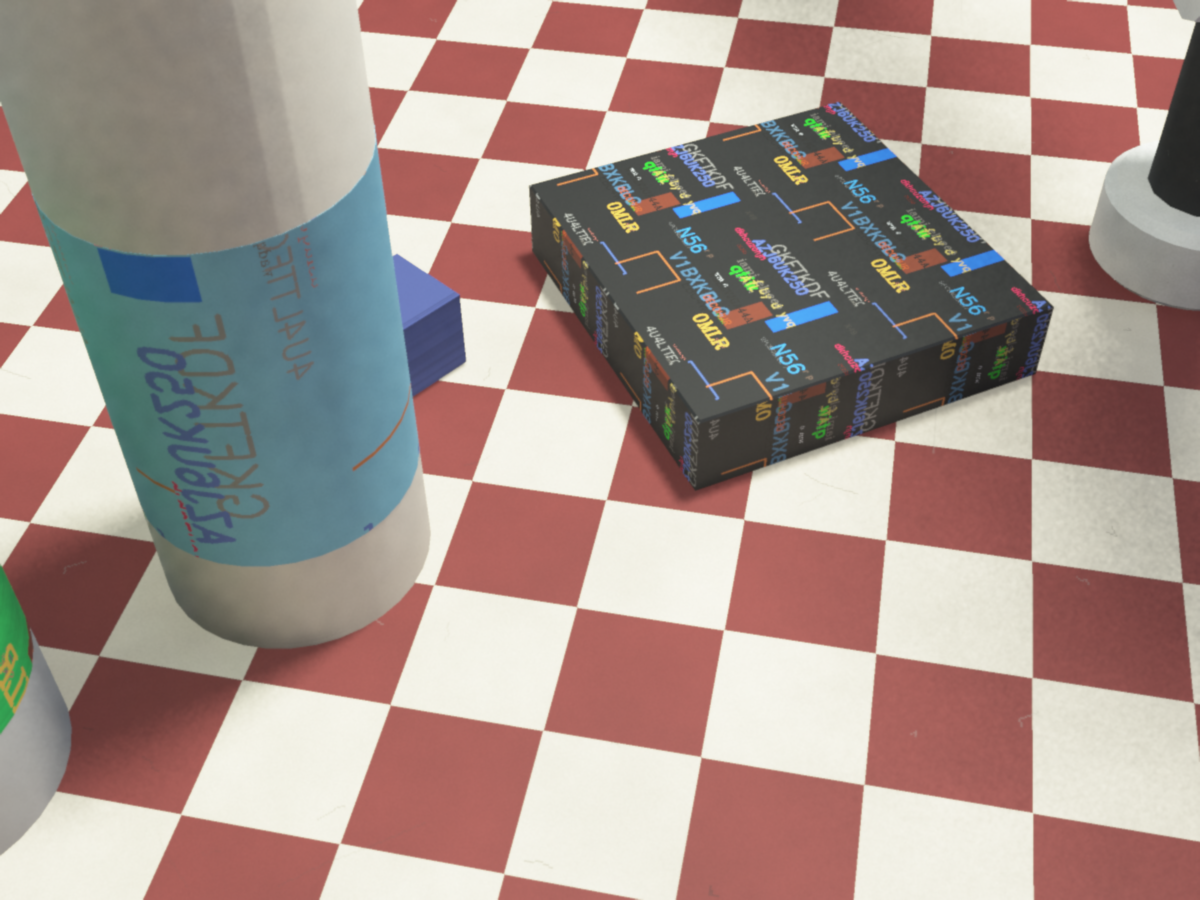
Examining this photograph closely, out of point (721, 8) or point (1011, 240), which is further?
point (721, 8)

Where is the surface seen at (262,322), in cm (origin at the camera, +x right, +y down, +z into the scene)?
(-8.5, -3.2, 36.7)

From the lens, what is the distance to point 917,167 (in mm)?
637

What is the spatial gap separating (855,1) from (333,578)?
17.77 inches

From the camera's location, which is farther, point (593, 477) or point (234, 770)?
point (593, 477)

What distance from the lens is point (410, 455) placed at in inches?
17.61

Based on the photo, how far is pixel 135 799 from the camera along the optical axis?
421mm

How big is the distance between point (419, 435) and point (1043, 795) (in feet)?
0.80

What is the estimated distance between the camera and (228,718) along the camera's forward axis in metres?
0.44

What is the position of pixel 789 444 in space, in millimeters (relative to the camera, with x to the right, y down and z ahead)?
(66, -2, 507)

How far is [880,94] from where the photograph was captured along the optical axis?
679mm

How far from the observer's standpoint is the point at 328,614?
0.45m

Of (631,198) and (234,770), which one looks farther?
(631,198)

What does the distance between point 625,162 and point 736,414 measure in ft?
0.48

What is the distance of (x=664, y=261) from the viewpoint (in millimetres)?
538

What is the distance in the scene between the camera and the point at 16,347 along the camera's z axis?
56.0 centimetres

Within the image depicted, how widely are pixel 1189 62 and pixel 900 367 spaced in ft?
0.52

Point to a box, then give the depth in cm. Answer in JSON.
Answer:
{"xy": [782, 290], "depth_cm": 52.6}
